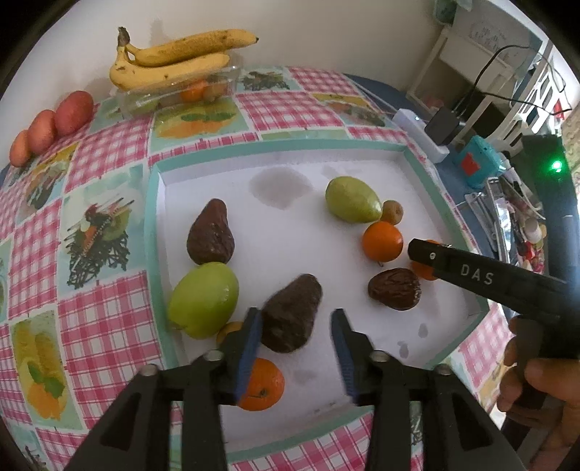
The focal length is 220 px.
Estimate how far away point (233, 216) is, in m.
0.180
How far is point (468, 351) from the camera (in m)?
0.182
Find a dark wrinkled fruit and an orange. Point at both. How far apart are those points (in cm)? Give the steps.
Dark wrinkled fruit: pixel (289, 313), depth ≈ 12.4 cm
Orange: pixel (264, 391), depth ≈ 11.1 cm
Gap across the image ≈ 4.8 cm
Depth gap = 12.4 − 11.1 = 1.3 cm
Straight-line distance = √(gap across the image² + depth gap²) = √(4.8² + 1.3²) = 5.0 cm
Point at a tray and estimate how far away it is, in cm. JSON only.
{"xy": [286, 234], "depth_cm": 18.4}
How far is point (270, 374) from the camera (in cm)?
11.7
